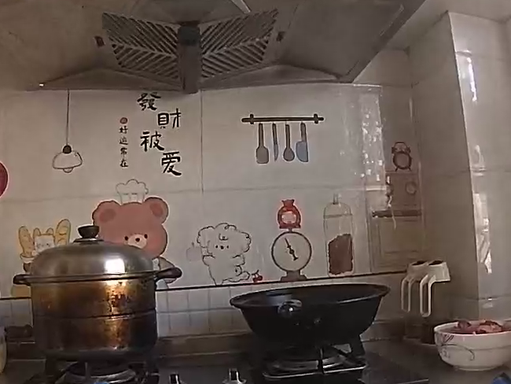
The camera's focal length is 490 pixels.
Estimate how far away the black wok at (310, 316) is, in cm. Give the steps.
Real span ≈ 25.0 cm
Edge pixels: (247, 322), (377, 310)
Apparent span = √((377 - 247)² + (322 - 310)²) = 131 px
Distance from the camera = focal length · real span / apparent span = 490 · 25.0 / 131 = 93.5 cm
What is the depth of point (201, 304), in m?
1.191
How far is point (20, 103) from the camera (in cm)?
109.8
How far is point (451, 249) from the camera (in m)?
1.176
